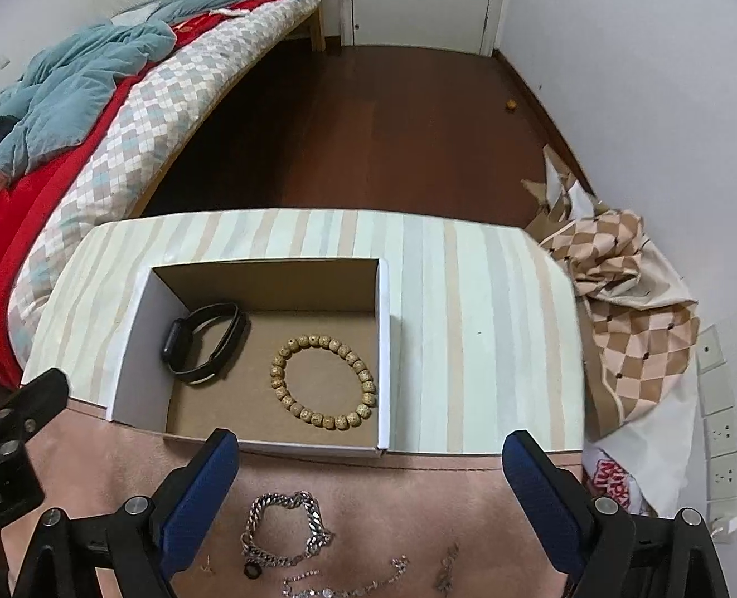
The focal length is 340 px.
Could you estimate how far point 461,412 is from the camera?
234 mm

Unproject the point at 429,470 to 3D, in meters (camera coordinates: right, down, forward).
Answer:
(0.042, 0.118, 0.213)

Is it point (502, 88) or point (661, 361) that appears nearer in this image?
point (661, 361)

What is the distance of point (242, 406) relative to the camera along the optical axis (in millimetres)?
236

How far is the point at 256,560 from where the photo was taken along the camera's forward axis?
17.8 centimetres

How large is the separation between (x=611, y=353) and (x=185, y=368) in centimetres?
64.7

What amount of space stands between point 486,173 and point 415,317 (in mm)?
945

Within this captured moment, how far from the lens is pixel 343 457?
219mm

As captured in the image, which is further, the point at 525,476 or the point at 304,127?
the point at 304,127

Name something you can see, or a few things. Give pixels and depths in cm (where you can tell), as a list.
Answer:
- black wristband [201,343]: 26.0 cm
- chunky silver chain bracelet [282,528]
- pink cloth [483,517]: 19.4 cm
- wooden bead bracelet [324,382]
- open cardboard box [384,348]: 18.6 cm
- thin gem chain [329,594]

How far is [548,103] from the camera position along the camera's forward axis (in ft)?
3.792

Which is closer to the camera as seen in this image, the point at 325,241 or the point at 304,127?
the point at 325,241

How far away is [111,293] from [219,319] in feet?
0.493

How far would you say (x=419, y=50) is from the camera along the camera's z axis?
1676 millimetres

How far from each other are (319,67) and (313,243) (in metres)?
1.693

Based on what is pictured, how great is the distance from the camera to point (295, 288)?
24.5cm

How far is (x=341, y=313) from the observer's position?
0.272 m

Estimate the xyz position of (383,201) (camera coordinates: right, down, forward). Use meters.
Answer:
(0.043, -0.278, 0.953)
